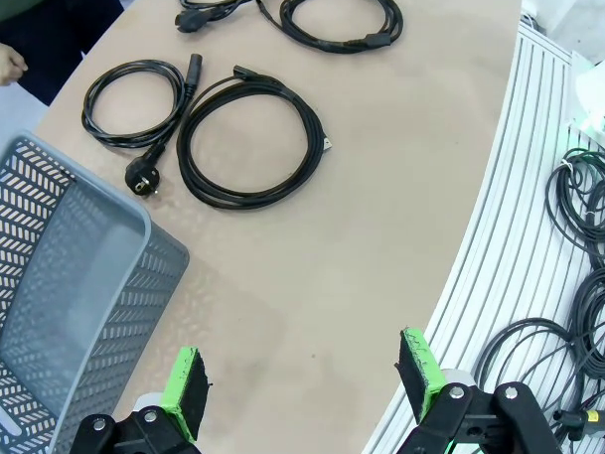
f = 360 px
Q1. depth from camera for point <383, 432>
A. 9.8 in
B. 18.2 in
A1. B. 18.2 in

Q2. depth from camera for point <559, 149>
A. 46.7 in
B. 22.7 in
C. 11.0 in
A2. B. 22.7 in

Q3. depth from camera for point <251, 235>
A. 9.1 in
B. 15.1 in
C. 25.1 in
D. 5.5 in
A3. B. 15.1 in

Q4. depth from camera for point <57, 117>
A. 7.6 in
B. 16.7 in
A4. B. 16.7 in

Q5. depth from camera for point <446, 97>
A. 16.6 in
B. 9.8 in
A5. A. 16.6 in

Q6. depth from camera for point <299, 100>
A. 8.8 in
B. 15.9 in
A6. B. 15.9 in

